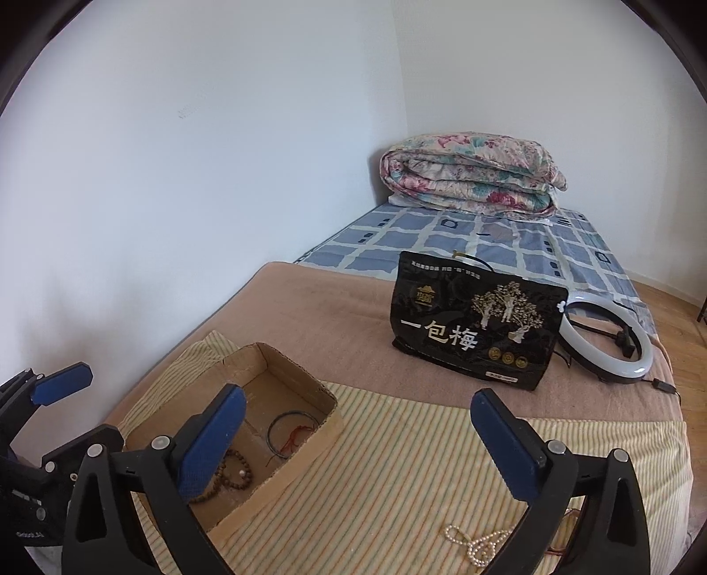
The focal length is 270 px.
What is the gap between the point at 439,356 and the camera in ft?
1.221

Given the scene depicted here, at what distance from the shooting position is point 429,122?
1.184m

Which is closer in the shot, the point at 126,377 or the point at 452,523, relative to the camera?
the point at 452,523

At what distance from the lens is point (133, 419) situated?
1.038 ft

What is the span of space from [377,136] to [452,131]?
0.487 metres

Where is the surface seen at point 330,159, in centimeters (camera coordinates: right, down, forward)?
(-8.2, -47.9, 78.5)

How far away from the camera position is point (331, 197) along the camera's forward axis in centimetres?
84.1

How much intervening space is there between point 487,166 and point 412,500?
1022 mm

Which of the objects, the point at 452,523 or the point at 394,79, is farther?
the point at 394,79

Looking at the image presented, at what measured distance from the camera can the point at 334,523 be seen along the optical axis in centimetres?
21.4

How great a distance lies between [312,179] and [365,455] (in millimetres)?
734

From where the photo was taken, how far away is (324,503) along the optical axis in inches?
9.21

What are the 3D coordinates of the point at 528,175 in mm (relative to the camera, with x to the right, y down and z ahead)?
(619, -470, 744)

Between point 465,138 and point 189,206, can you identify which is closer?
point 189,206

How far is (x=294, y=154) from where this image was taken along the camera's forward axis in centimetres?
64.9

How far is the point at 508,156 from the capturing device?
73.7 cm

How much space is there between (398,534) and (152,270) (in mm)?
555
